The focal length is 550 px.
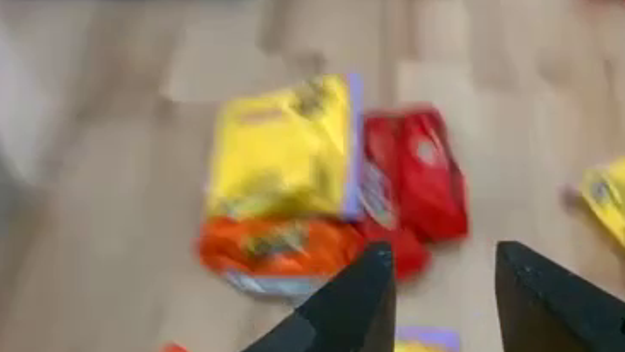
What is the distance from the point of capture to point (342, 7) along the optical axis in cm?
36.3

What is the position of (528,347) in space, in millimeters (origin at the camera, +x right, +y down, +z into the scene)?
(34, 27, 83)

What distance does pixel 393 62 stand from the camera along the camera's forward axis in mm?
332

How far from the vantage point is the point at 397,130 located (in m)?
0.278

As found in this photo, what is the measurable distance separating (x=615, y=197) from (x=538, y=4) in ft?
0.555

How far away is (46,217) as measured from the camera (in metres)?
0.278

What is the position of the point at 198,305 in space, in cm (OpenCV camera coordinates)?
(-4.7, 5.5, 24.8)

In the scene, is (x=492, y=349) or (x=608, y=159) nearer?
(x=492, y=349)

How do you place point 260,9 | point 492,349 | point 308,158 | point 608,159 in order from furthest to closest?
point 260,9, point 608,159, point 308,158, point 492,349

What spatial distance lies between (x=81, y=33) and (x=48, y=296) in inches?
6.75

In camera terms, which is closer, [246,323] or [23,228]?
[246,323]

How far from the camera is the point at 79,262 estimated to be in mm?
264

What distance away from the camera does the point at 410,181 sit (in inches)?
10.09

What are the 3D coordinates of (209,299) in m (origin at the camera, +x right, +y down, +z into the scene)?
(-0.043, 0.054, 0.250)

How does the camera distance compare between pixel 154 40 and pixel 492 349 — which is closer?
pixel 492 349

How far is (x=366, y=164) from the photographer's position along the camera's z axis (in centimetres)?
26.1

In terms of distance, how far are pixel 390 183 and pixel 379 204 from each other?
13 millimetres

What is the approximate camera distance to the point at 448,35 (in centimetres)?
34.5

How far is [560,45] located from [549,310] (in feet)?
1.022

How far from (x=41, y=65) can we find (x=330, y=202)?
20.0 centimetres

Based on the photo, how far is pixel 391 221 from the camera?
0.821 ft

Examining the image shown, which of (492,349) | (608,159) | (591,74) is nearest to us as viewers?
(492,349)

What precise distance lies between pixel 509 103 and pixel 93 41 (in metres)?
0.249
